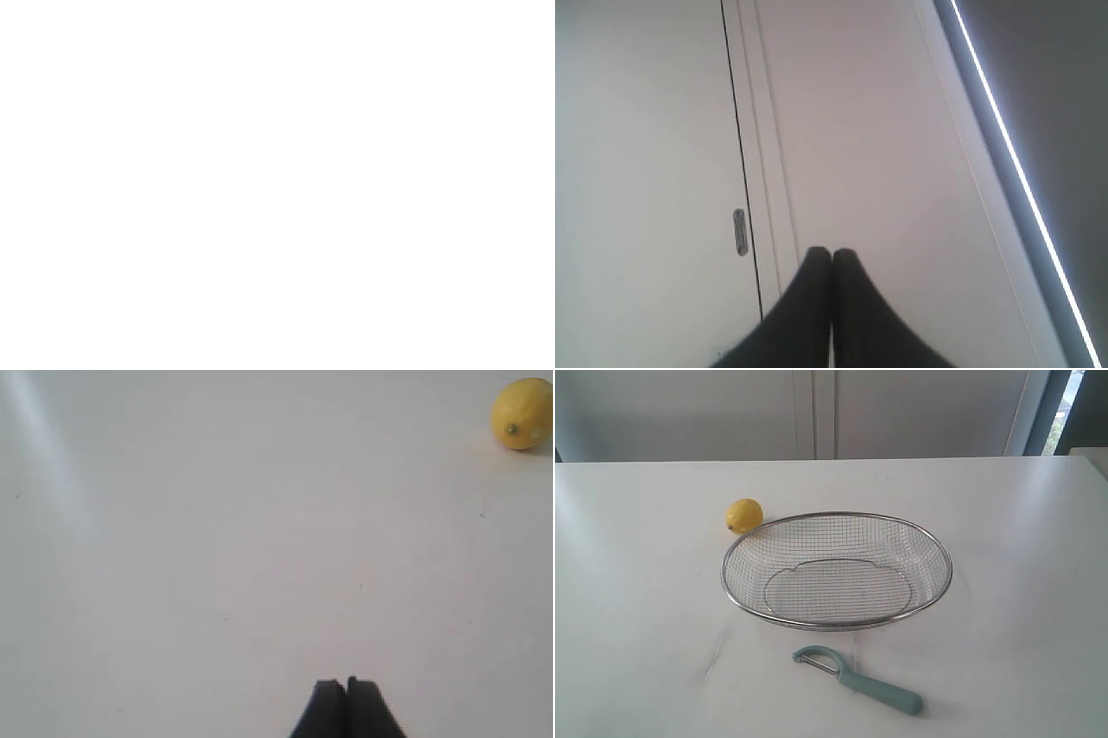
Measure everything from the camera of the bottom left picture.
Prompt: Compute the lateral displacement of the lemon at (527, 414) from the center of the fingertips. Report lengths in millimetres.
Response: right by 156

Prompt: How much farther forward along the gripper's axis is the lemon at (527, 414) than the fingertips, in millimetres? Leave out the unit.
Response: 374

